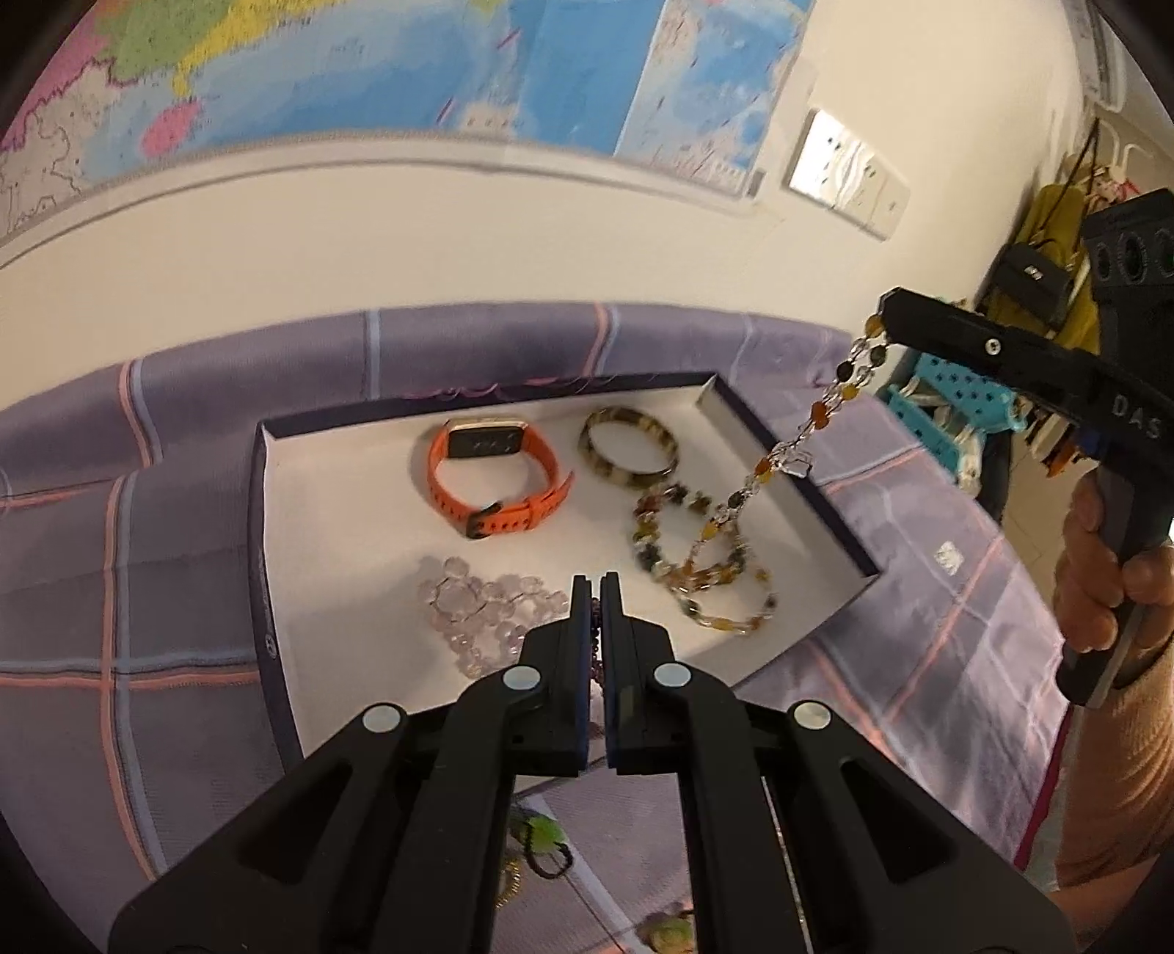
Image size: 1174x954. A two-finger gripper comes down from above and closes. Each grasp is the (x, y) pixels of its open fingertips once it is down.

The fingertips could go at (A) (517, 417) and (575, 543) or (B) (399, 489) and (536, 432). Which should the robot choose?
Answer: B

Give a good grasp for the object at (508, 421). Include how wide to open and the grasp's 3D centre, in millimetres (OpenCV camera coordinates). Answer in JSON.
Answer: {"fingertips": [[412, 466], [586, 496]], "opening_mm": 90, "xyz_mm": [-46, 4, 223]}

